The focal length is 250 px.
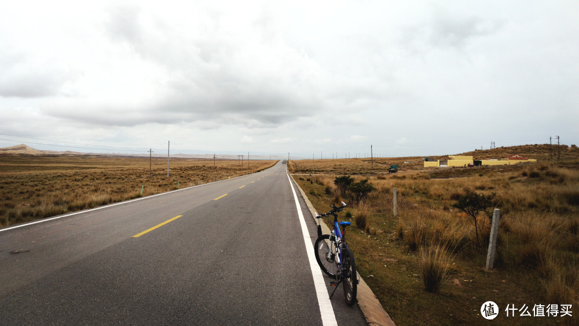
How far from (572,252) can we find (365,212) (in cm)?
502

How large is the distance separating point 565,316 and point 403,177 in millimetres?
29412

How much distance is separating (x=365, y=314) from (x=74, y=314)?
3.49 meters

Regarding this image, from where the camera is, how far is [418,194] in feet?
58.0

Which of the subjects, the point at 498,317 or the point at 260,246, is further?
the point at 260,246

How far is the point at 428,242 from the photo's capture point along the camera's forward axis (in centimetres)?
624

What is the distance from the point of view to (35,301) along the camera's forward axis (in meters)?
3.20

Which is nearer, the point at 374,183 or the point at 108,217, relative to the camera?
the point at 108,217

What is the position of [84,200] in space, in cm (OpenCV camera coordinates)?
(-961, 178, 1168)

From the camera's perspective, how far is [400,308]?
3416mm

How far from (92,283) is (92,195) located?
42.8ft

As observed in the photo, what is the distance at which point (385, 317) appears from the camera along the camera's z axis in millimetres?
3143

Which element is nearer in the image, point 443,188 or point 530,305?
point 530,305

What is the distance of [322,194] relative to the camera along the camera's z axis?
62.0ft

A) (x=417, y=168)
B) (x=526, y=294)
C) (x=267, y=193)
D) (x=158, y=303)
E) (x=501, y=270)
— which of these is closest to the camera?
(x=158, y=303)

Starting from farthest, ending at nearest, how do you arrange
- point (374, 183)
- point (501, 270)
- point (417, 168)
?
point (417, 168) → point (374, 183) → point (501, 270)

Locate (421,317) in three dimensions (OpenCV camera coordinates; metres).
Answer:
(1.71, 2.00, 3.23)

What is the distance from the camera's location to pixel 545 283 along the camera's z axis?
12.8 feet

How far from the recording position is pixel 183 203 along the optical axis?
1165 cm

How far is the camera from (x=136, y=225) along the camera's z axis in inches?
289

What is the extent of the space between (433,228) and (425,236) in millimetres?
548

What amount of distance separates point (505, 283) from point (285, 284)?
3822 mm

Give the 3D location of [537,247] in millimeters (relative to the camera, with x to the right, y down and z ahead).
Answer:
(4879, 1672, 4902)
